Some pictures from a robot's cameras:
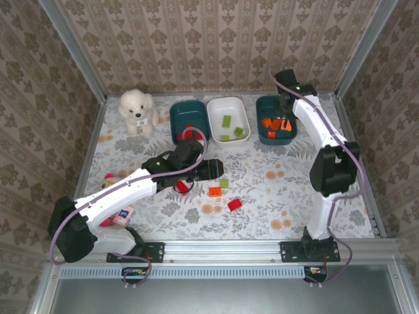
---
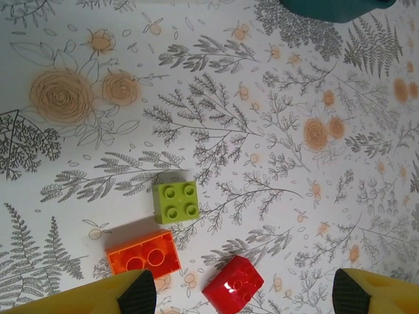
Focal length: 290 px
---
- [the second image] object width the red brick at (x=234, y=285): 50 millimetres
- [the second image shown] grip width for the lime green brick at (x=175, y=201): 35 millimetres
